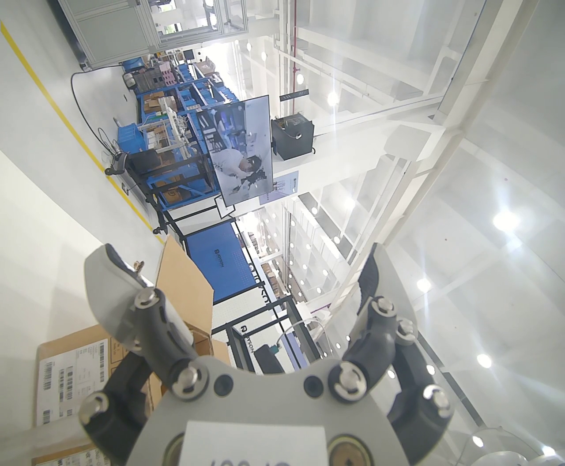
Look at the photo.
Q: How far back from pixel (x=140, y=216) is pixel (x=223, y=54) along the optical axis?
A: 254 cm more distance.
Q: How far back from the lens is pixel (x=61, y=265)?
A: 34 cm, roughly.
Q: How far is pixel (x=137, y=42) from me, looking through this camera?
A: 198 cm from the camera.
